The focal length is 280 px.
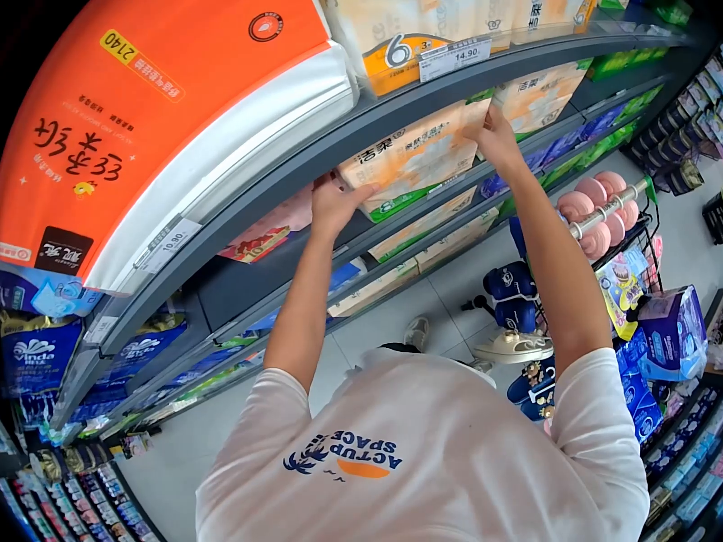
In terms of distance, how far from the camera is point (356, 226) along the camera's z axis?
27.45 inches

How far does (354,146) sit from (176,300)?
2.317ft

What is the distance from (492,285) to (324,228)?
1.707 feet

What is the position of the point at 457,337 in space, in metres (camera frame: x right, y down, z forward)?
(0.506, 0.348, 1.368)

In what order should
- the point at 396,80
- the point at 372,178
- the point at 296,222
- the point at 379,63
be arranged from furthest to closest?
the point at 296,222, the point at 372,178, the point at 396,80, the point at 379,63

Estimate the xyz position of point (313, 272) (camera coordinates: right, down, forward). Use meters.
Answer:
(-0.065, 0.002, 0.378)

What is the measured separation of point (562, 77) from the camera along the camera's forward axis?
323 millimetres

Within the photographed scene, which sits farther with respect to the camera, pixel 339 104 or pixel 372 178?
pixel 372 178

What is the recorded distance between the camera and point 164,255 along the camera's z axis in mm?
262

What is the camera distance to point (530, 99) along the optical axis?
366 mm

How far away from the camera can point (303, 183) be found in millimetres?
280

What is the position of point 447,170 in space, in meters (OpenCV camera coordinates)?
(0.172, -0.204, 0.515)

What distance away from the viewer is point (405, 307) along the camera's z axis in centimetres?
148.6

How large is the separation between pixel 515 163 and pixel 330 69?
0.873 ft

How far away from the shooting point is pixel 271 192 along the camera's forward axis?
262 millimetres

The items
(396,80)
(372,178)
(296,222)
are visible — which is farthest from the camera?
(296,222)

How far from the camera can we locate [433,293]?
1.421 meters

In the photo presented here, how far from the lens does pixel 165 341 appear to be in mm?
638

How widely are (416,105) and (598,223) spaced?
21.96 inches

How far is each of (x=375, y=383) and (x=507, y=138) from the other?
0.402 metres

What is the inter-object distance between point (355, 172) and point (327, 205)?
0.201ft

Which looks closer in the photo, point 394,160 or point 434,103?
point 434,103
